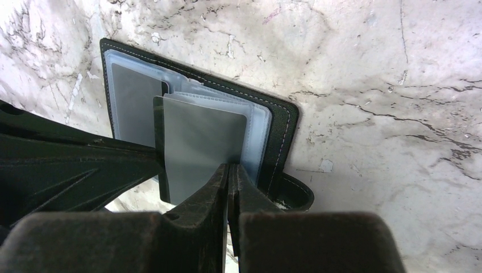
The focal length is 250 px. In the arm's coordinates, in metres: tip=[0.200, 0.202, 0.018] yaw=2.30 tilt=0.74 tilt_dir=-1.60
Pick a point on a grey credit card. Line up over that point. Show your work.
Grey credit card: at (199, 140)
Where the gripper would land: (240, 162)
Offset right in the image ≈ -0.023 m
Offset up in the image ≈ 0.013 m
Image right, in the arm's axes = (cos(yaw), sin(yaw)) = (cos(2.30), sin(2.30)) = (-0.666, 0.746)
Image up, in the arm's axes = (-sin(yaw), cos(yaw)) = (-0.746, -0.666)
Move = offset right × image right + offset up × image up = -0.023 × (-0.666, 0.746) + 0.013 × (-0.746, -0.666) = (0.006, -0.026) m
Target = tip + move = (0.200, 0.202) + (0.006, -0.026) = (0.206, 0.176) m
Distance to move = √(0.006² + (-0.026)²) = 0.027 m
Lined up before moving (within 0.02 m)? 0.027 ≥ 0.02, so no
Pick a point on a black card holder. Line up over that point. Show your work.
Black card holder: at (285, 190)
Where the gripper would land: (240, 162)
Offset right in the image ≈ 0.032 m
Offset up in the image ≈ -0.010 m
Image right, in the arm's axes = (cos(yaw), sin(yaw)) = (cos(2.30), sin(2.30)) = (-0.666, 0.746)
Image up, in the arm's axes = (-sin(yaw), cos(yaw)) = (-0.746, -0.666)
Move = offset right × image right + offset up × image up = 0.032 × (-0.666, 0.746) + (-0.010) × (-0.746, -0.666) = (-0.014, 0.031) m
Target = tip + move = (0.200, 0.202) + (-0.014, 0.031) = (0.186, 0.233) m
Distance to move = √((-0.014)² + 0.031²) = 0.034 m
Lined up before moving (within 0.02 m)? 0.034 ≥ 0.02, so no
